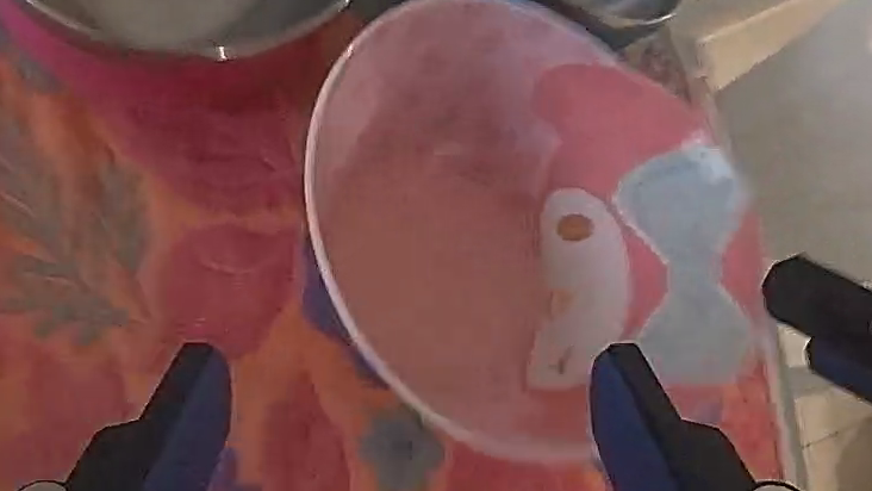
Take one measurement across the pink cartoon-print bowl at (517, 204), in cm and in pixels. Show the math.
Physical size ≈ 13.7 cm
Edge pixels: (328, 291), (720, 151)
Apparent size = √((720 − 328)² + (291 − 151)²) = 416 px
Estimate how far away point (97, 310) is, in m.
0.194
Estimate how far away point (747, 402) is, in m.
0.284
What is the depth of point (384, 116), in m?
0.230
